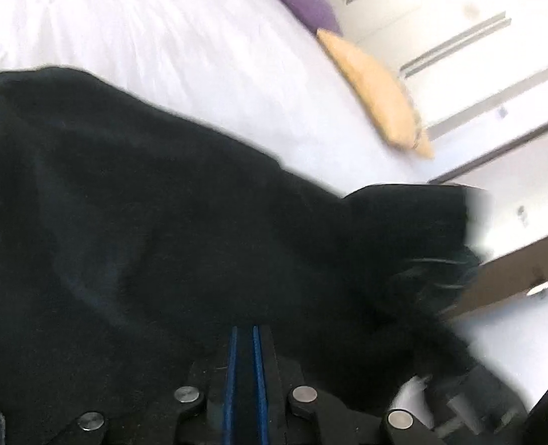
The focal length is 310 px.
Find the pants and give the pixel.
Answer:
(102,243)

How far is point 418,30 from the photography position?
1.75 m

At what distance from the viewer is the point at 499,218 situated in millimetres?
2184

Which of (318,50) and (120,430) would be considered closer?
(120,430)

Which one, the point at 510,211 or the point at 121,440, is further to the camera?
the point at 510,211

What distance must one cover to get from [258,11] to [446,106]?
1909 millimetres

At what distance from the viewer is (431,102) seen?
1.93m

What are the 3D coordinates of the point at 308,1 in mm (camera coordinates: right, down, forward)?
(118, -677, 774)

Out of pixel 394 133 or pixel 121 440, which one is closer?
pixel 121 440

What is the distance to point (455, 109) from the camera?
1.87 metres

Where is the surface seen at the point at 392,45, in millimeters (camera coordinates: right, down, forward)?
(865, -1295, 1879)

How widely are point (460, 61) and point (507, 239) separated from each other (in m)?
1.52

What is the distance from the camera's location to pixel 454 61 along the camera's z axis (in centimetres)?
174.7

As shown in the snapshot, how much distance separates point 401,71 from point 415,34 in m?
0.32

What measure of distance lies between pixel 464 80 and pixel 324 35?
1636mm

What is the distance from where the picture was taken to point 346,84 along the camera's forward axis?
75.0cm

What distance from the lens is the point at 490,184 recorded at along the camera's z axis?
215.6cm

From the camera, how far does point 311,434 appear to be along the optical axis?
60 millimetres
